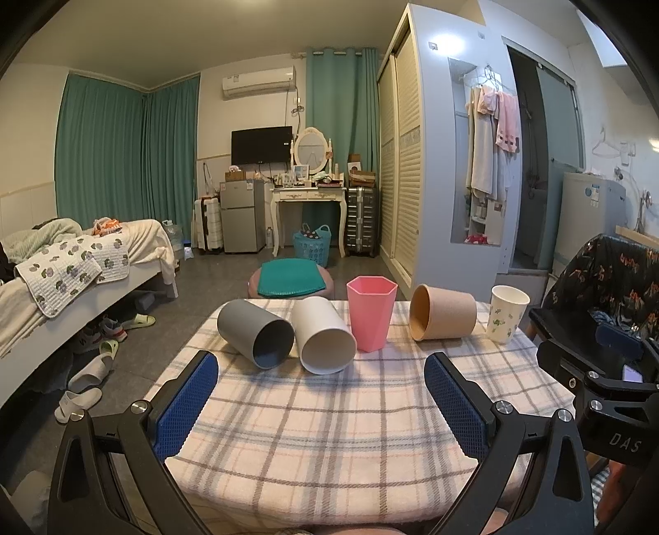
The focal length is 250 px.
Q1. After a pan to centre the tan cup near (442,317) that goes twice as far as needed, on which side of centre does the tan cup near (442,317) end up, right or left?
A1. Left

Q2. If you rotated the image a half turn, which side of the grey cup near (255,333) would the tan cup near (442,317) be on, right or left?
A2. Left

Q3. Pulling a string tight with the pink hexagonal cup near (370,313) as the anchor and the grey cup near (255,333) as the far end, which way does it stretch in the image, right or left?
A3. Left

